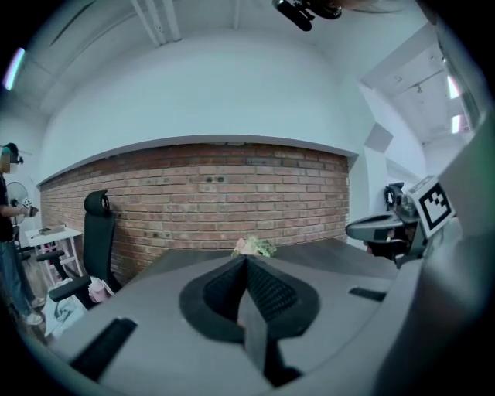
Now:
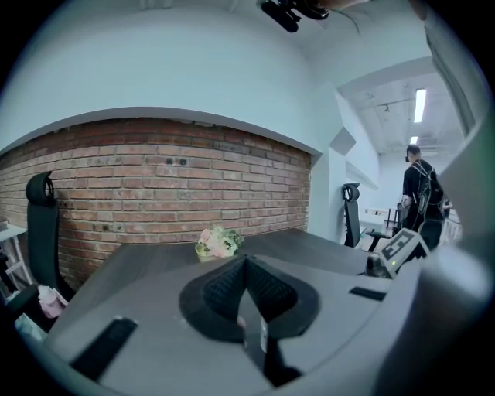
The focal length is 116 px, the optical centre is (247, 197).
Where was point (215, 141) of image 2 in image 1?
[247, 157]
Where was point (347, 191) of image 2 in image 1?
[390, 194]
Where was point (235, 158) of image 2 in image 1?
[267, 171]
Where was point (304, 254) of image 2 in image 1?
[337, 266]
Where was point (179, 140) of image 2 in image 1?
[215, 160]
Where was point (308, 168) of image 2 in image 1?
[345, 171]
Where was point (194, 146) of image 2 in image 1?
[229, 164]
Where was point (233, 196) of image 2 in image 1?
[268, 207]
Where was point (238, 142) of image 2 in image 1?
[269, 156]
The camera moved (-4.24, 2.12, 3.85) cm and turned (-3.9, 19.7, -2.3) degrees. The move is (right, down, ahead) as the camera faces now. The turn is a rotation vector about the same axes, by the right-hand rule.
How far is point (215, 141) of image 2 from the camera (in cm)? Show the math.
Same point in image 1: (247, 157)
Lens distortion: too large to triangulate
Depth ~ 62.9 cm
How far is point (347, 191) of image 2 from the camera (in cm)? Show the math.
Same point in image 1: (390, 194)
Lens distortion: too large to triangulate
Depth ~ 91.8 cm
